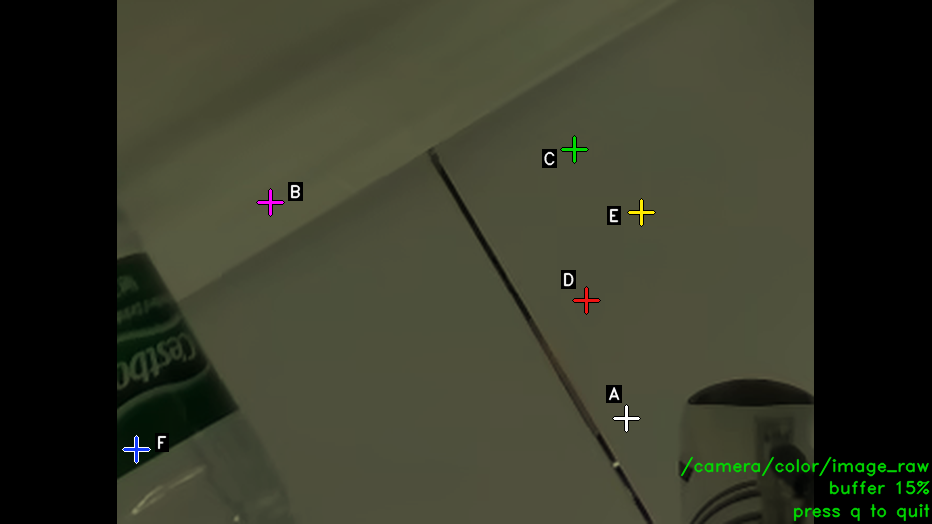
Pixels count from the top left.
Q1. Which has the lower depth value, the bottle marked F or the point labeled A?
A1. the bottle marked F

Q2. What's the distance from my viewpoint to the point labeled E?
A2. 77.9 centimetres

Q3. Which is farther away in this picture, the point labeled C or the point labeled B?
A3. the point labeled C

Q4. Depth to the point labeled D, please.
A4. 79.2 centimetres

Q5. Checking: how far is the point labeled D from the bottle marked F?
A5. 47.8 centimetres

